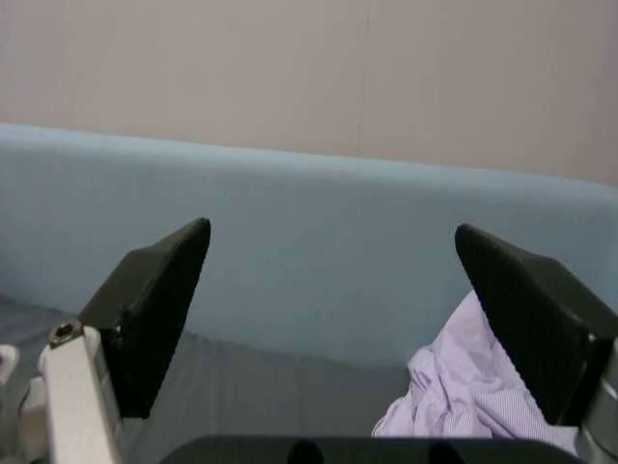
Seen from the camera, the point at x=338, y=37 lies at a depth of 81.5 centimetres.
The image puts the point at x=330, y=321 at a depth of 80.8 centimetres.
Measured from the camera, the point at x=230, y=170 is 78.2 centimetres away.
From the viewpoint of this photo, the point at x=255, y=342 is 84.4 centimetres away.
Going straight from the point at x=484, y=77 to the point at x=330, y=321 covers 60.8 centimetres.
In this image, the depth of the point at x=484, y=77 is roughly 79.0 centimetres.
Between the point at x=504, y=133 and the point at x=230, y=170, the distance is 71.1 centimetres.
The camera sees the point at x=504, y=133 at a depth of 81.0 centimetres.
